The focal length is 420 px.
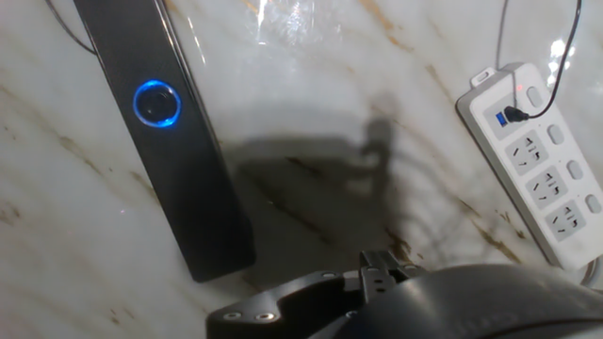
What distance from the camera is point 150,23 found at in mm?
323

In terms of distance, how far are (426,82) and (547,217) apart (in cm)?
17.7

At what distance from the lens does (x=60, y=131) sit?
39.3cm

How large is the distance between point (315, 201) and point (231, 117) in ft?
0.381

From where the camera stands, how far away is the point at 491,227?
44.7 cm

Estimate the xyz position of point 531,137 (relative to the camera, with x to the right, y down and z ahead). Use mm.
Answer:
(207, -31, 395)

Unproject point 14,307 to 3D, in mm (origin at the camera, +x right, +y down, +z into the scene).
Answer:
(-295, 137, 429)

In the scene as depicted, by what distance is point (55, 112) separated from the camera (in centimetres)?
38.8

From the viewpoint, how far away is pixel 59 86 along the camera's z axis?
0.383 m

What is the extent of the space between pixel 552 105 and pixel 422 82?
0.387 feet

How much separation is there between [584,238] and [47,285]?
1.760 feet

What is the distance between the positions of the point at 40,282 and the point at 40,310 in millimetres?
32

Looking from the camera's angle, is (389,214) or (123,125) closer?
(123,125)

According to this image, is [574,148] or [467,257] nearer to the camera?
[574,148]

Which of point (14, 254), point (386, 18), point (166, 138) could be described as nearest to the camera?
point (166, 138)

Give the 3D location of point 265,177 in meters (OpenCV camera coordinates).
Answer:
(-0.041, 0.006, 0.417)

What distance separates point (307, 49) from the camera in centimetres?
39.3

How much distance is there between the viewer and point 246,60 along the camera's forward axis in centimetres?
39.1

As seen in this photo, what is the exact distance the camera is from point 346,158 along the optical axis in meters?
0.419

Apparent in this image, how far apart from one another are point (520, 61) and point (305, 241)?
272 millimetres

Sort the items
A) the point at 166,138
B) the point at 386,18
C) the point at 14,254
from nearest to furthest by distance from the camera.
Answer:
the point at 166,138
the point at 386,18
the point at 14,254

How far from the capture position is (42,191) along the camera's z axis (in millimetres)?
405
